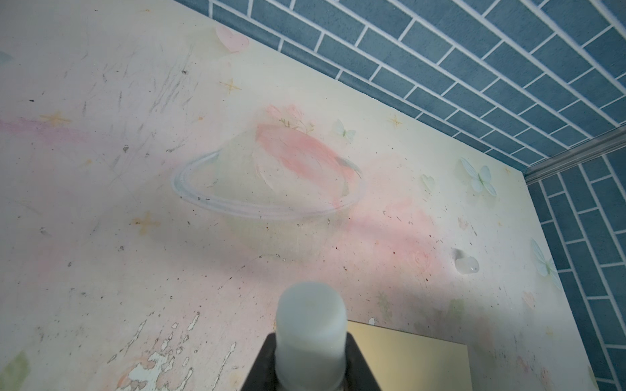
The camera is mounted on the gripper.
Relative to the camera, is the spot at (229,59) farther off than the glue stick at pixel (309,327)? (yes/no) Yes
How much distance lies between the glue stick at pixel (309,327) and the spot at (367,34), point to point, in meters? About 0.473 metres
How far off is the spot at (229,59) from the spot at (306,168), in meters? About 0.205 metres
What's the depth of the spot at (367,34) in this frame, in meters? About 0.418 metres
Which one is closer up, the spot at (392,16) or the spot at (335,356)? The spot at (335,356)
Compute the depth of the spot at (306,168) in camera coordinates. Measure in meters. About 0.342 metres
What's the straight distance from the spot at (142,303) over to the spot at (392,16), in meters? About 0.505 metres
how far away is the spot at (142,303) from the camera in this shot
Measure in meters. About 0.199 metres
